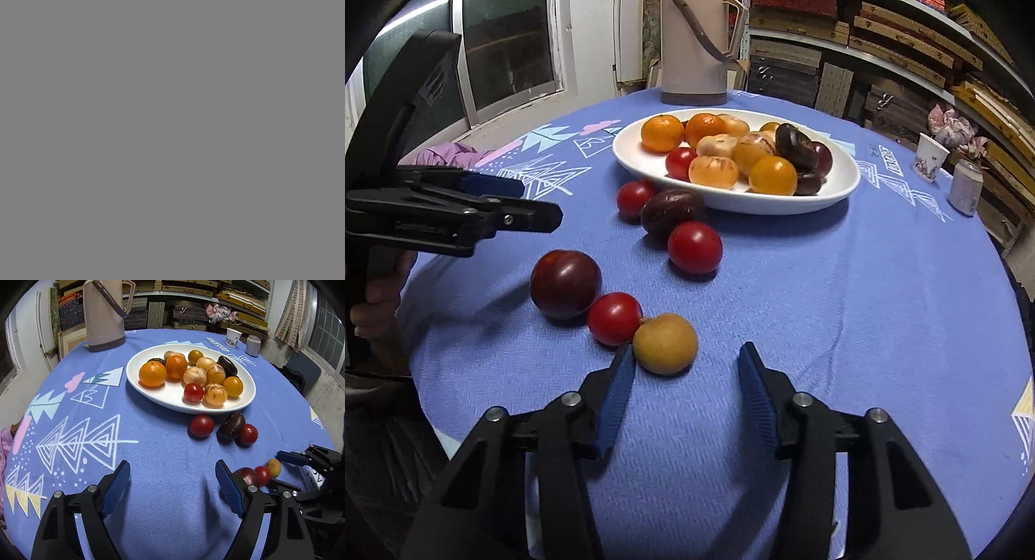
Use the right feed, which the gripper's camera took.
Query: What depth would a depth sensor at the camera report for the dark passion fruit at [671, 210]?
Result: Approximately 155 mm
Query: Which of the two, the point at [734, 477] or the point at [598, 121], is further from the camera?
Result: The point at [598, 121]
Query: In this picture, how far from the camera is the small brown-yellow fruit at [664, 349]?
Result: Approximately 109 mm
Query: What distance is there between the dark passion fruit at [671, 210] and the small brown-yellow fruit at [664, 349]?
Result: Approximately 85 mm
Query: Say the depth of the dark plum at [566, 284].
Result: Approximately 122 mm
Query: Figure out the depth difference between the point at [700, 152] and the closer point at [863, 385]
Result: Approximately 117 mm
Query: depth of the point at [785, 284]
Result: Approximately 159 mm
